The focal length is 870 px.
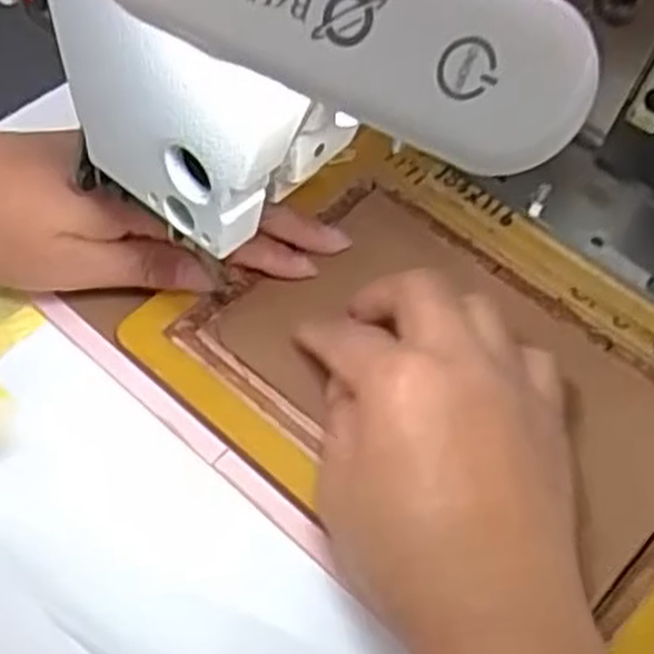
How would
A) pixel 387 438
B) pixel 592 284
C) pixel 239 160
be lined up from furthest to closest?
1. pixel 592 284
2. pixel 387 438
3. pixel 239 160

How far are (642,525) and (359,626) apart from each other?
0.113m

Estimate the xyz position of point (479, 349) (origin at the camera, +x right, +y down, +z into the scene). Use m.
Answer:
(0.049, 0.009, 0.299)

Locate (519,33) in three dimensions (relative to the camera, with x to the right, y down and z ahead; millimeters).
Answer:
(30, -46, 154)

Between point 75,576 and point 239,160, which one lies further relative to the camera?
point 75,576

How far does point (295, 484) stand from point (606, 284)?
6.41 inches

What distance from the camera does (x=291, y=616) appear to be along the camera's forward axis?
0.959ft

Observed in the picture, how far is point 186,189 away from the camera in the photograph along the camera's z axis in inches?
10.72

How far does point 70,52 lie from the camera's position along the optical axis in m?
0.265

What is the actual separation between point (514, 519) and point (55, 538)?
0.156 m

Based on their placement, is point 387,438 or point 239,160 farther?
point 387,438

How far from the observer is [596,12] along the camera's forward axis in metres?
0.396

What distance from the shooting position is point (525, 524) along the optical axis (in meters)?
0.256

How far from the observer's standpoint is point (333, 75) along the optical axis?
0.526 feet

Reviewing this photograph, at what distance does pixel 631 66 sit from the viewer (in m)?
0.401

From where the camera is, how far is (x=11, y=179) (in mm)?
325

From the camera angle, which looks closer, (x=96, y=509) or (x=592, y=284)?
(x=96, y=509)

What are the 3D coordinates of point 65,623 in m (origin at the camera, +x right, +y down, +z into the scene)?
(-0.089, 0.101, 0.278)

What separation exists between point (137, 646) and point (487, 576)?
0.392 feet

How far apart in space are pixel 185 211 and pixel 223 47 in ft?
0.401

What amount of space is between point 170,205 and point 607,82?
0.220 m

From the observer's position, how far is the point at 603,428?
354 millimetres

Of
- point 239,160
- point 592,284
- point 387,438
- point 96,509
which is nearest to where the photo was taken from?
point 239,160
